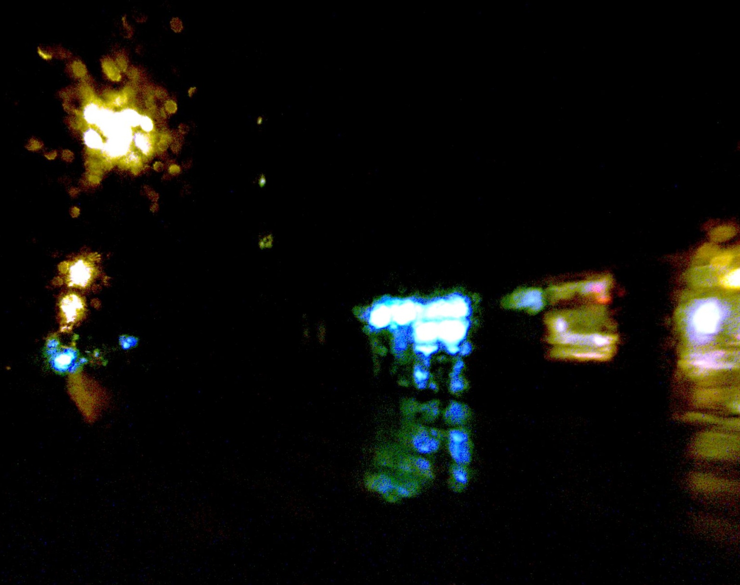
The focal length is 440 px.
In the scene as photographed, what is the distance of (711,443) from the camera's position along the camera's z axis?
7591 millimetres

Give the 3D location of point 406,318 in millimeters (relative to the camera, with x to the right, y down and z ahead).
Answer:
(1074, 870, 14237)

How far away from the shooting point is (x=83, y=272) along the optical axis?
34.8m

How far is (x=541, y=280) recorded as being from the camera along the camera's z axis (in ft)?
33.1

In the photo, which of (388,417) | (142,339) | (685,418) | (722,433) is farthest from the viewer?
(142,339)

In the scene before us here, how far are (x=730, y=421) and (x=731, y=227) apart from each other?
3443 millimetres

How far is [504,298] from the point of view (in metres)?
12.0

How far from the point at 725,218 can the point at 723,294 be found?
55.0 inches

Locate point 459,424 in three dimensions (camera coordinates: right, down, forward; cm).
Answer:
(198, 297, 991)

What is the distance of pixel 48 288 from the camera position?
369 inches

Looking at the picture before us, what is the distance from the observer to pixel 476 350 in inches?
492

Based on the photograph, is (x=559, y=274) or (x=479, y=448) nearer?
(x=479, y=448)

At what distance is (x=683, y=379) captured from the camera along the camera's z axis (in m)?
9.26

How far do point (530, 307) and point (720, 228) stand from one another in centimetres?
508

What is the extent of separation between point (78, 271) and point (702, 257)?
39.8m

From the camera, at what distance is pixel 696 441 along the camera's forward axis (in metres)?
7.81

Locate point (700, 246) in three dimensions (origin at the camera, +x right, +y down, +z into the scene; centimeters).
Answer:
(579, -71, 902)

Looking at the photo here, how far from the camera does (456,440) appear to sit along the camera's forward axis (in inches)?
321

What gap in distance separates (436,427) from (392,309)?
593 cm

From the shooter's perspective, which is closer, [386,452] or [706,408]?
[386,452]

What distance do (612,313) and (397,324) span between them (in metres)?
6.09

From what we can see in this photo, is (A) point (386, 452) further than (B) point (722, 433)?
No

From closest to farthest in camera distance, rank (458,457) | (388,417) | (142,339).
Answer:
(458,457), (388,417), (142,339)
